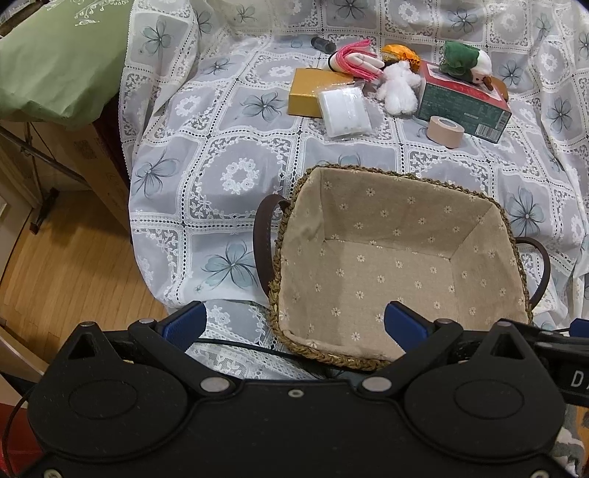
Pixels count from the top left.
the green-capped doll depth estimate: 27 centimeters
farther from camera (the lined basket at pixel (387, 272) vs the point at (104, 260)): the point at (104, 260)
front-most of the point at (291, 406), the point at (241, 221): the point at (291, 406)
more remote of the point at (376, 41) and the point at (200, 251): the point at (376, 41)
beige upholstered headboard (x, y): not in the image
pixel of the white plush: (399, 90)
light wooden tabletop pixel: not visible
